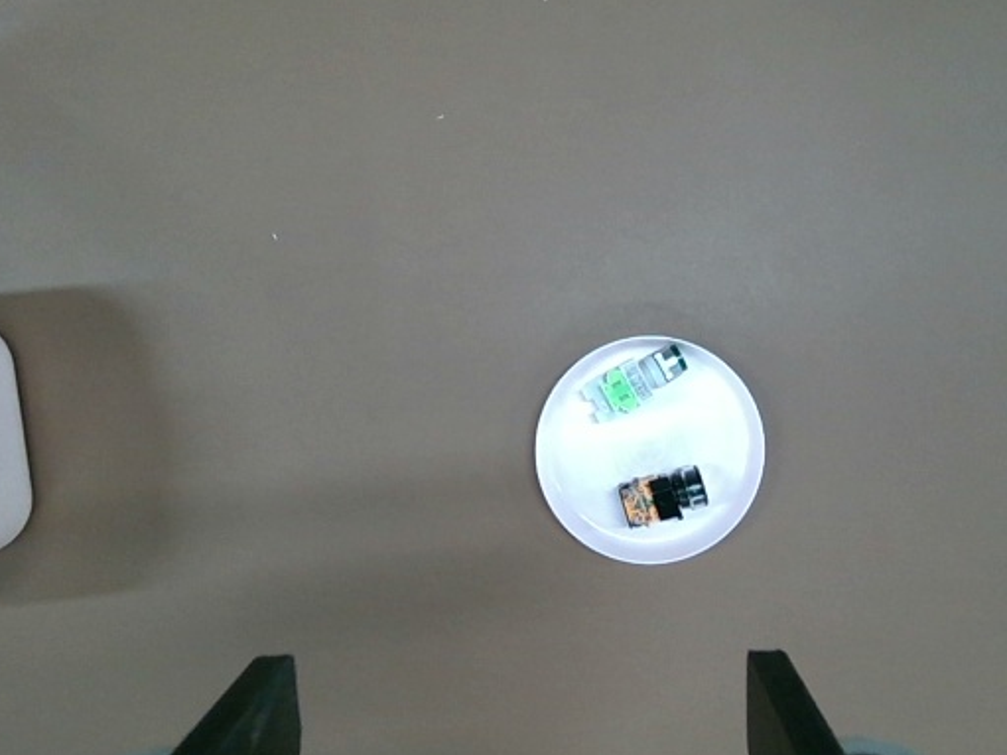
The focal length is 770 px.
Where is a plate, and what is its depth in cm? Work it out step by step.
Location: (700, 420)
Opposite edges: (537, 449), (763, 449)
Size in pixels = 763 - 537 = 226 px
Actual size ≈ 18.2 cm
Depth = focal length × actual size / size in pixels = 770 × 18.2 / 226 = 62.0 cm
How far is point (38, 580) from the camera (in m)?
0.636
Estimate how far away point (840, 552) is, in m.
0.631
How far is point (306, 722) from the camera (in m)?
0.640
